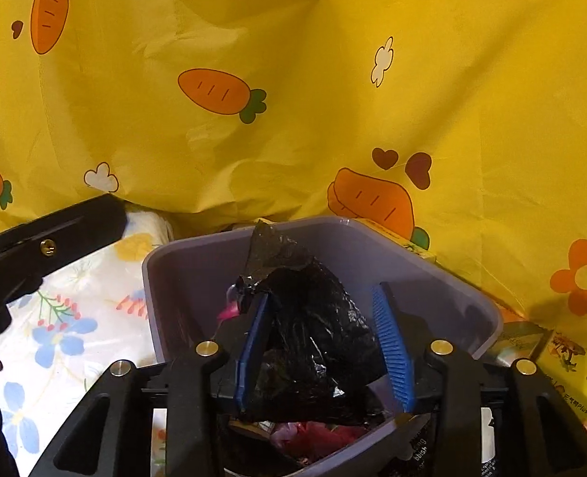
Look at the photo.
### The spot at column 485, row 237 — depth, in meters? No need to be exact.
0.29 meters

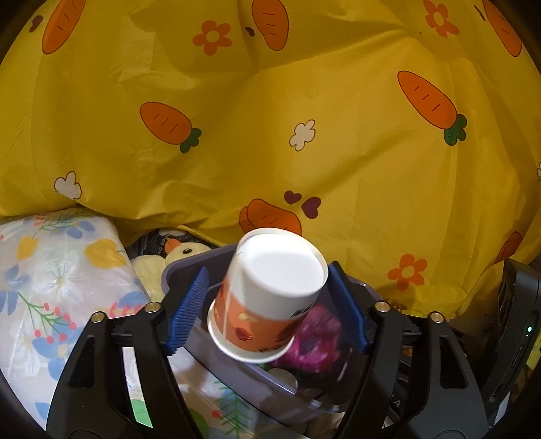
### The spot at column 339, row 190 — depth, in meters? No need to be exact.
0.39 meters

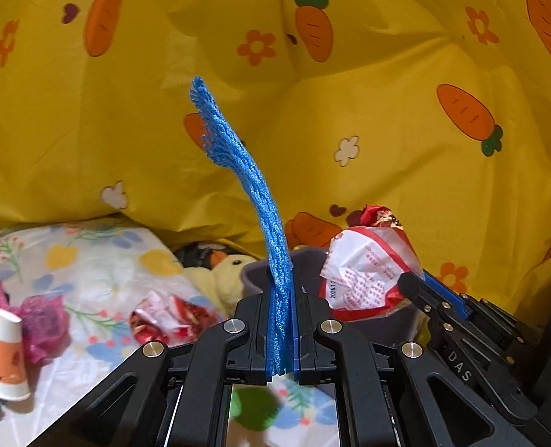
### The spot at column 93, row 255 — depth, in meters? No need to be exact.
0.35 meters

